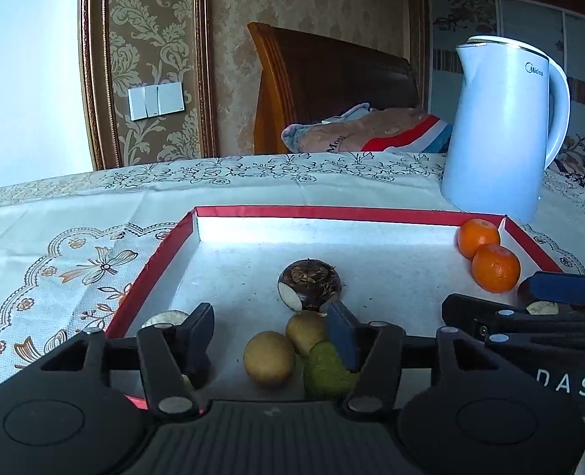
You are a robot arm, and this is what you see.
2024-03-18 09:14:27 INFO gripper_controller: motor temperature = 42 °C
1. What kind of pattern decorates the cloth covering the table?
A floral pattern
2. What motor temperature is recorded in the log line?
42 °C
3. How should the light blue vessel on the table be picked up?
It should be grasped by its handle and kept upright.
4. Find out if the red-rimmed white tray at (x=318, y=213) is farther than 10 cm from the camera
Yes
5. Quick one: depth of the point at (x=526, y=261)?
24.6 cm
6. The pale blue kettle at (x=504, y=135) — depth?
31.9 cm
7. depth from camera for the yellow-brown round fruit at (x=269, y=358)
15.7 cm
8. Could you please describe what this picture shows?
A black gripper is positioned over a white tray with a red rim holding several round, fruit-like items, on a table with a patterned cloth and a pale blue pitcher or kettle, with a wooden chair behind.
